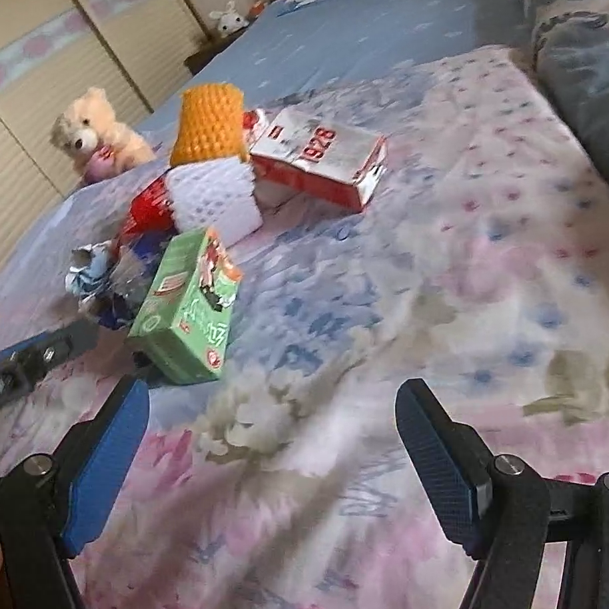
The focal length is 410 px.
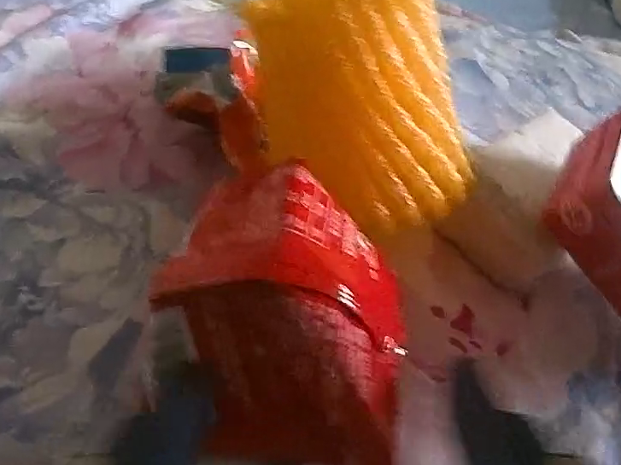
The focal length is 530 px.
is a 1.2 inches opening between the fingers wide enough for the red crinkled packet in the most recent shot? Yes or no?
No

